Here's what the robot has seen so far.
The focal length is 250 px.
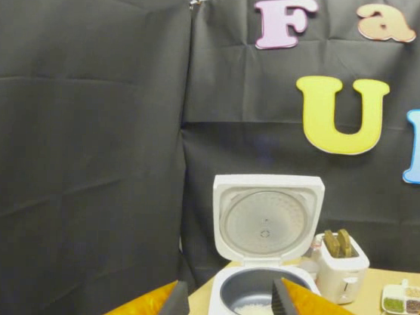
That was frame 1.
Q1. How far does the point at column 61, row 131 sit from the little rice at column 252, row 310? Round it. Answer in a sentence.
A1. Between the little rice at column 252, row 310 and the point at column 61, row 131, the distance is 85cm.

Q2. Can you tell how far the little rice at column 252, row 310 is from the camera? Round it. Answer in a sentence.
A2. In camera coordinates, the little rice at column 252, row 310 has a depth of 52cm.

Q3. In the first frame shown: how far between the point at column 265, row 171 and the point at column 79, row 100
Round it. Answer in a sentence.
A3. In the real scene, the point at column 265, row 171 and the point at column 79, row 100 are separated by 82cm, point to point.

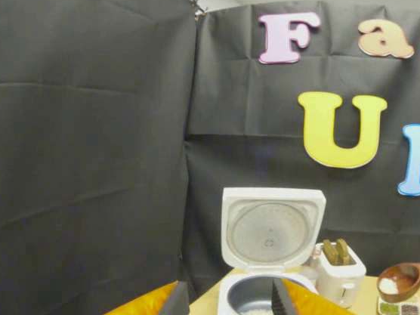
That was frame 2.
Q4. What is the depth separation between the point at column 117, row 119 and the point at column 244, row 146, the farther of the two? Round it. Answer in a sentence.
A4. Relative to the camera, the point at column 244, row 146 is deeper than the point at column 117, row 119 by 22cm.

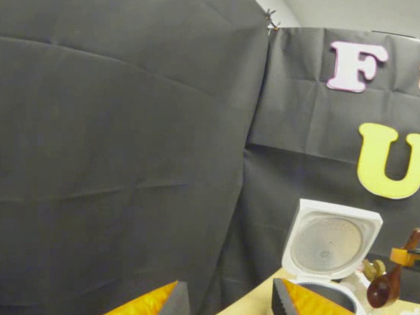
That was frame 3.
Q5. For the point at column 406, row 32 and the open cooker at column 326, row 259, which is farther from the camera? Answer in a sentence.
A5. When the point at column 406, row 32 and the open cooker at column 326, row 259 are compared by camera distance, the farther is the point at column 406, row 32.

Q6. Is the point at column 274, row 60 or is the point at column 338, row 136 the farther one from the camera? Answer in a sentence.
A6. In terms of distance to the camera, between the point at column 274, row 60 and the point at column 338, row 136 the larger belongs to the point at column 274, row 60.

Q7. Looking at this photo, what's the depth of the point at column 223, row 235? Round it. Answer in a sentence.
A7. The picture puts the point at column 223, row 235 at a depth of 119cm.

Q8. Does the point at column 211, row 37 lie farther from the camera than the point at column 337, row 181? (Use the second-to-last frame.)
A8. Yep.

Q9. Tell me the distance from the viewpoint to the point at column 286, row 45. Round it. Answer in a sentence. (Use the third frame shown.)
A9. In camera coordinates, the point at column 286, row 45 has a depth of 134cm.

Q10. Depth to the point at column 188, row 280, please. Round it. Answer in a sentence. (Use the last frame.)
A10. The depth of the point at column 188, row 280 is 100cm.

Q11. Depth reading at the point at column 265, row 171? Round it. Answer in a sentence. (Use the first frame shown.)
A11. The camera's distance to the point at column 265, row 171 comes out to 103cm.

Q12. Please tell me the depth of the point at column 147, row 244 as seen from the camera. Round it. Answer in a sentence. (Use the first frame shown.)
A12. Along the camera's viewing axis, the point at column 147, row 244 is 99cm out.

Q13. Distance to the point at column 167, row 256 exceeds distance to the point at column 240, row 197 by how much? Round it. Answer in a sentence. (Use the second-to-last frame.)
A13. Measured from the camera, the point at column 167, row 256 sits behind the point at column 240, row 197 by 49cm.

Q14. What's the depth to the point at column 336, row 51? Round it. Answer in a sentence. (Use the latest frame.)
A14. Looking through the camera, the point at column 336, row 51 is about 115cm away.

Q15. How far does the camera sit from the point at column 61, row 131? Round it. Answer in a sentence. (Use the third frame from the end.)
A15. The point at column 61, row 131 has a depth from the camera of 70cm.

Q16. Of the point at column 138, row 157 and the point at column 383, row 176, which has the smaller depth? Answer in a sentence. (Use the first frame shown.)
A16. Between the point at column 138, row 157 and the point at column 383, row 176, the lens is nearest to the point at column 383, row 176.

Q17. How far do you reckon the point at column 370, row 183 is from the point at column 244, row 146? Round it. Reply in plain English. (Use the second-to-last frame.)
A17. Straight-line distance, the point at column 370, row 183 to the point at column 244, row 146: 60cm.

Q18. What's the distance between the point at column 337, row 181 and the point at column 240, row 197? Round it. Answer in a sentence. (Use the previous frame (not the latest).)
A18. In the real scene, the point at column 337, row 181 and the point at column 240, row 197 are separated by 57cm, point to point.

